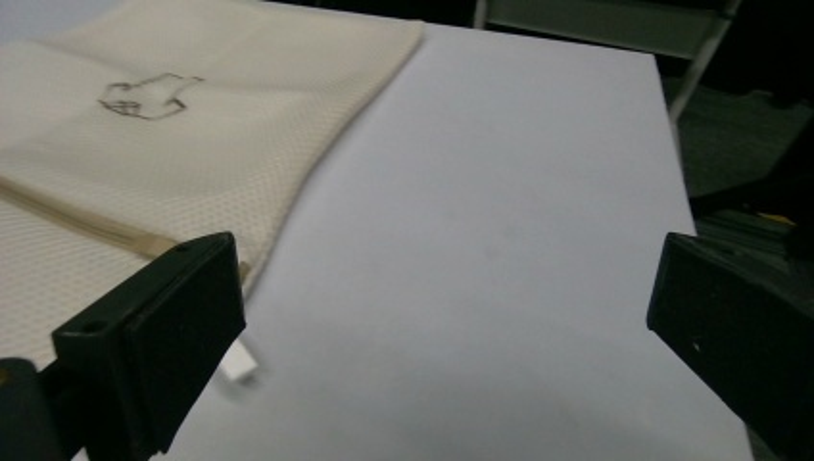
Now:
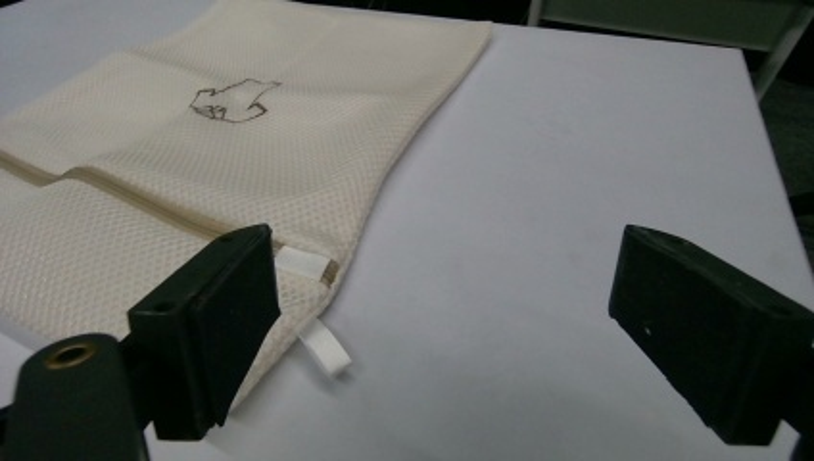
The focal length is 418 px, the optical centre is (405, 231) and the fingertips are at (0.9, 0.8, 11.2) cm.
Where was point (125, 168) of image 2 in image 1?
[15, 166]
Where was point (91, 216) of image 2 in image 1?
out of view
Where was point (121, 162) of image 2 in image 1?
[11, 160]
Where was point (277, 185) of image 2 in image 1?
[188, 184]
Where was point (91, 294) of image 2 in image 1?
out of view
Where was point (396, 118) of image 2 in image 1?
[320, 115]
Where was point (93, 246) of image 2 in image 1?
out of view
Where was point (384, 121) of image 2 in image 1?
[308, 119]
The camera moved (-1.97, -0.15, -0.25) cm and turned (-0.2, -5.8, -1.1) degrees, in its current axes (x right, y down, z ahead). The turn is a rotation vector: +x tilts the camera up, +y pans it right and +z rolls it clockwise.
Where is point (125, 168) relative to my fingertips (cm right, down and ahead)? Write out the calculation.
Match in image 1: (15, 166)
Lens distortion: small
Without the rotation = (15, 166) rotated by (0.2, 5.8, 1.1) degrees = (89, 163)
Parallax in x = 89 - 125 = -36 px
Pixels from centre = 89 - 405 = -316 px
Depth = (focal length * move right - pixels from centre * move ahead) / parallax = (418 * (-1.97) - (-316) * (-0.25)) / (-36) = (-823.46 - 79) / (-36) = -902.46 / (-36) = 25.1 cm
Right of the camera: about -17.0 cm
Down from the camera: about -3.9 cm
Offset = (right, down, depth) - fingertips = (-17.0, -3.9, 25.1) - (0.9, 0.8, 11.2) = (-17.9, -4.7, 13.9) cm
Between the fingers? no
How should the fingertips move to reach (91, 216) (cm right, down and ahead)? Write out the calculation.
Match in image 1: out of view, so can't triangulate
Estimated depth: about 21.5 cm
Right of the camera: about -16.3 cm
Down from the camera: about -0.8 cm
Offset = (right, down, depth) - fingertips = (-16.3, -0.8, 21.5) - (0.9, 0.8, 11.2) = (-17.2, -1.6, 10.3) cm
Between the fingers? no
